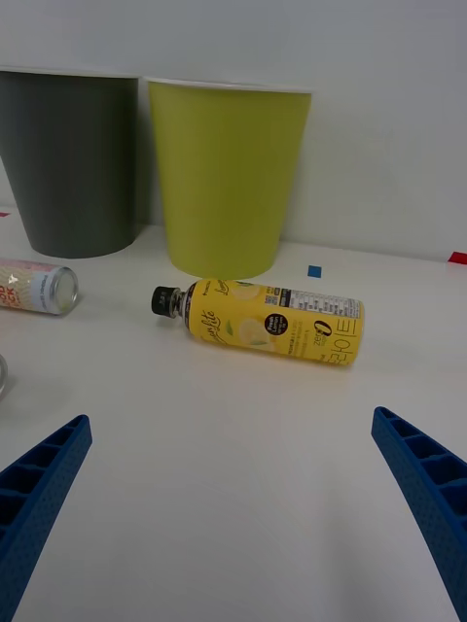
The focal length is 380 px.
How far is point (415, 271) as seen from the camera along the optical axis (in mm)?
581

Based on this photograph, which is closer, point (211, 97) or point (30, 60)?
point (211, 97)

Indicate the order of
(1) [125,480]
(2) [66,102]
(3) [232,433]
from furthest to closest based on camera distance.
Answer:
(2) [66,102]
(3) [232,433]
(1) [125,480]

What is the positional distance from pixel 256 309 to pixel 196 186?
182mm

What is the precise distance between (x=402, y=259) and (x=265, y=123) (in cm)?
34.5

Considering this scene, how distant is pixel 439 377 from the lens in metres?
0.372

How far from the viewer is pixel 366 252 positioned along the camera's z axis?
2.070 ft

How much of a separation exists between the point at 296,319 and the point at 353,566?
19.0cm

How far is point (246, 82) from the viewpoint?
542 mm

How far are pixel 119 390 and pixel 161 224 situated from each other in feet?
1.339

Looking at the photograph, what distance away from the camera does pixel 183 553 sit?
0.222m

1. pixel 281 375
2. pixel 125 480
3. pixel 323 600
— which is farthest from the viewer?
pixel 281 375

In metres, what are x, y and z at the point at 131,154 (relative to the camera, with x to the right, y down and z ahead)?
(-0.139, -0.220, 0.529)

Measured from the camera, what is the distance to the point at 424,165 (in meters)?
0.550

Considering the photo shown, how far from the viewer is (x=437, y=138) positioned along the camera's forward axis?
530mm

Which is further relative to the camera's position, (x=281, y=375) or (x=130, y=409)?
(x=281, y=375)

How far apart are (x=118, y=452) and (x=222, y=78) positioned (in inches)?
20.43

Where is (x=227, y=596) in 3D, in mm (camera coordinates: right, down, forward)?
(-3, 155, 205)

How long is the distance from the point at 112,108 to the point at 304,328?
1.146ft

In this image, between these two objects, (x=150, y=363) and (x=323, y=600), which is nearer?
(x=323, y=600)

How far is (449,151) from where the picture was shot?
0.534m

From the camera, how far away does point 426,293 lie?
521 millimetres

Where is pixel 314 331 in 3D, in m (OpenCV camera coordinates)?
(0.075, 0.018, 0.345)
